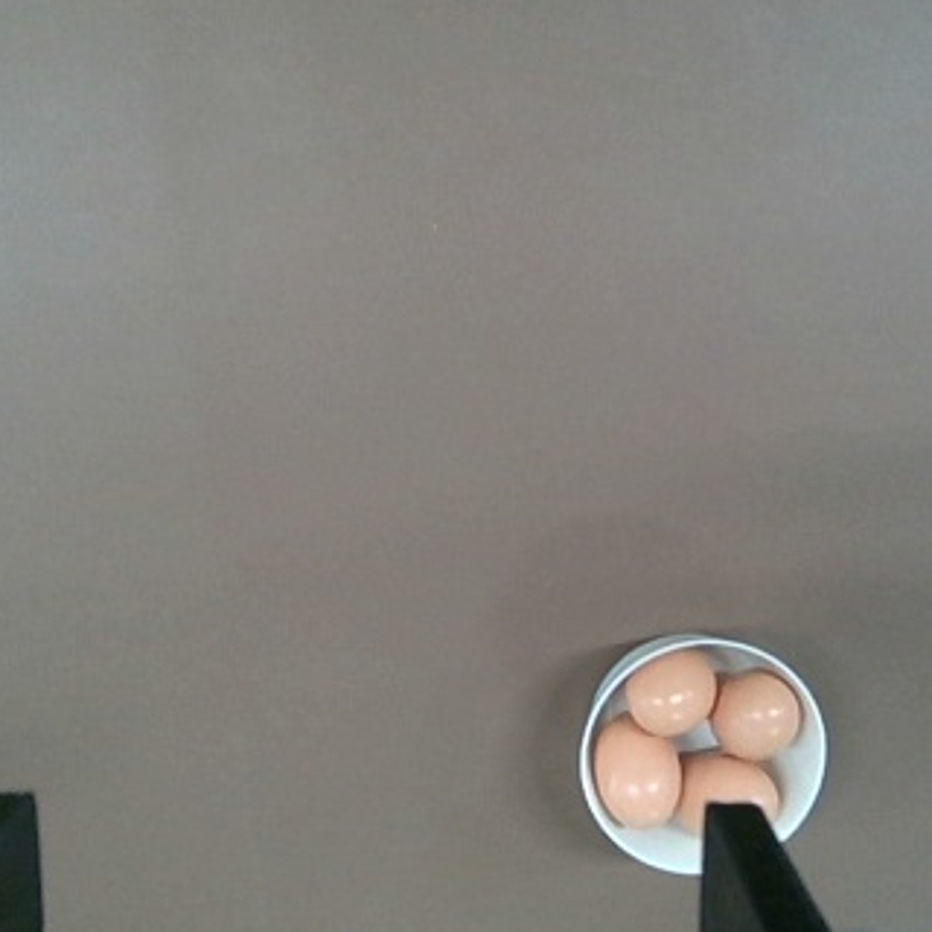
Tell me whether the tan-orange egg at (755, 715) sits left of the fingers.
no

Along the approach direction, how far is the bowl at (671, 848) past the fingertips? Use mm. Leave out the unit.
360

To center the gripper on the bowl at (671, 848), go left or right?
right

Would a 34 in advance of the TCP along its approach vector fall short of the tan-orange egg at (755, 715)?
no

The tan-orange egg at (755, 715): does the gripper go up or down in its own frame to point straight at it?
down

